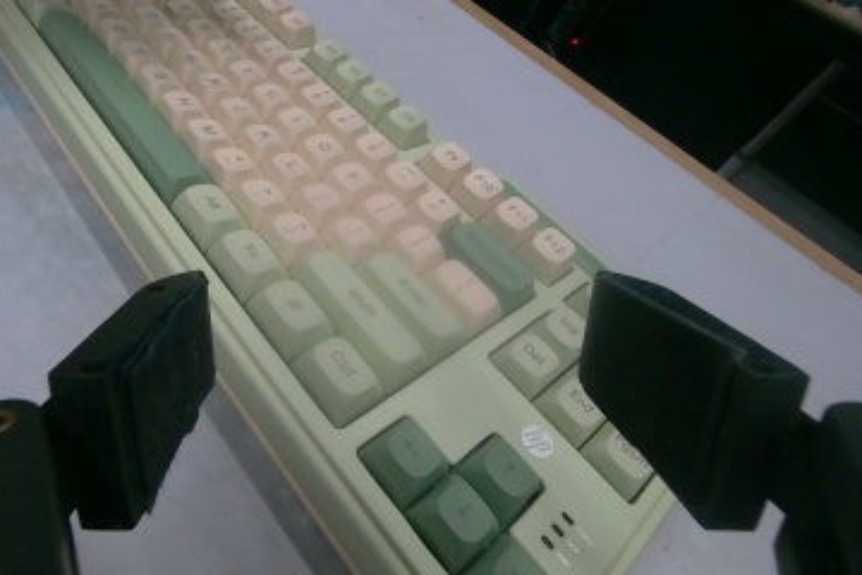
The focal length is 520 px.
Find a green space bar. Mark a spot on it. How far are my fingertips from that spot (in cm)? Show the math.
Where the fingertips would meet: at (396, 317), depth ≈ 11.2 cm
Green space bar: at (164, 161), depth ≈ 17.6 cm
Ahead = object depth - fingertip depth = 17.6 - 11.2 = 6.4 cm
Right of the fingertips ≈ -7.4 cm
Down from the fingertips ≈ -4.9 cm
Distance = √(ahead² + right² + down²) = √(6.4² + (-7.4)² + (-4.9)²) = 10.9 cm
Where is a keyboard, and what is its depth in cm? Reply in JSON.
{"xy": [401, 279], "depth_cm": 17.1}
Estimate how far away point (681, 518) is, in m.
0.181
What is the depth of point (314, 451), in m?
0.135
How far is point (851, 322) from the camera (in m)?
0.314
